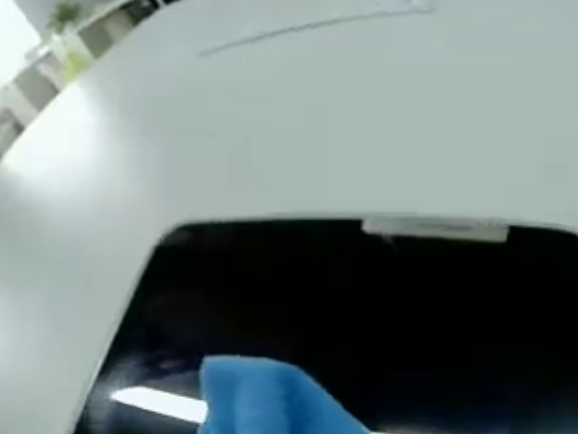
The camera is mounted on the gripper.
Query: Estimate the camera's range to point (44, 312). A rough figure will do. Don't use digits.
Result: twenty-four centimetres
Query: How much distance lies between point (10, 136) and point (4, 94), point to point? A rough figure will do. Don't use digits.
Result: fifty-two centimetres
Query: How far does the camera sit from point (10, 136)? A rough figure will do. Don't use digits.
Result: three hundred seventy-eight centimetres
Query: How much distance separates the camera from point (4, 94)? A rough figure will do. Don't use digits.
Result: three hundred sixty-one centimetres
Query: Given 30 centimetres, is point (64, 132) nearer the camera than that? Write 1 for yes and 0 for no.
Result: 0
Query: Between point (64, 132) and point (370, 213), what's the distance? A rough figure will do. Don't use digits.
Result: fifty centimetres
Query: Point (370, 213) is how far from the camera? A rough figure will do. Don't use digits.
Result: twenty centimetres
